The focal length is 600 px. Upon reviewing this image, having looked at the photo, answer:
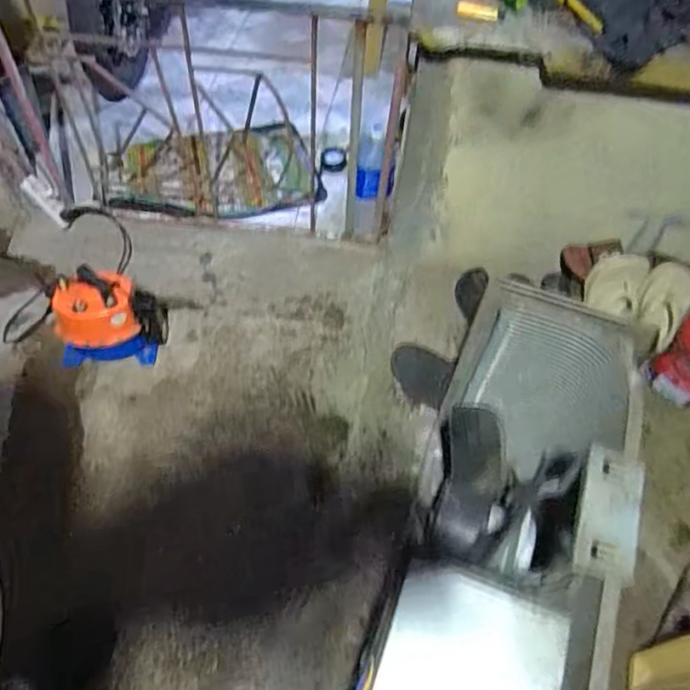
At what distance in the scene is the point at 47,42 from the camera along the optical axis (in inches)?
67.04

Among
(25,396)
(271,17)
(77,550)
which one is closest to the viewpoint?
(77,550)

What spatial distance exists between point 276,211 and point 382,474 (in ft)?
2.53

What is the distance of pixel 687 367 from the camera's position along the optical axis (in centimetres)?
125.9

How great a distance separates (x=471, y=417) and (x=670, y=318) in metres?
0.63

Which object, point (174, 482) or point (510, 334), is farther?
point (174, 482)

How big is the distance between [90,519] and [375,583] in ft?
1.89

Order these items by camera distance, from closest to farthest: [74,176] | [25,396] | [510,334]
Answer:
[510,334]
[25,396]
[74,176]

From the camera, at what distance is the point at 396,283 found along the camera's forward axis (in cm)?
146.5

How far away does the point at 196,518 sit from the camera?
47.35 inches

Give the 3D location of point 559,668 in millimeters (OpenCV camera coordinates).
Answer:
(203, 307, 585)

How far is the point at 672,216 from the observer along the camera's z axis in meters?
1.26

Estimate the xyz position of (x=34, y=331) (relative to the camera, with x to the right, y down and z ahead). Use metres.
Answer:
(-0.742, -0.034, 1.404)

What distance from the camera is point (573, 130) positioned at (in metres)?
1.13

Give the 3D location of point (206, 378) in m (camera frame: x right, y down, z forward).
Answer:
(-0.320, 0.075, 1.366)

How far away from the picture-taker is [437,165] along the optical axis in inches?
49.46

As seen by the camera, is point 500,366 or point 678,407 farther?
point 678,407

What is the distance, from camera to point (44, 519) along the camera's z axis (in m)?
1.18

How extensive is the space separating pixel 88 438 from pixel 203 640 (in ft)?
1.58

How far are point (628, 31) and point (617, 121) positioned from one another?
0.19 metres

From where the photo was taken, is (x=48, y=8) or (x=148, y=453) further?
(x=48, y=8)

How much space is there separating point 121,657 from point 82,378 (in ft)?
1.89

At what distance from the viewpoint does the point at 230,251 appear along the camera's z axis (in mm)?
1548
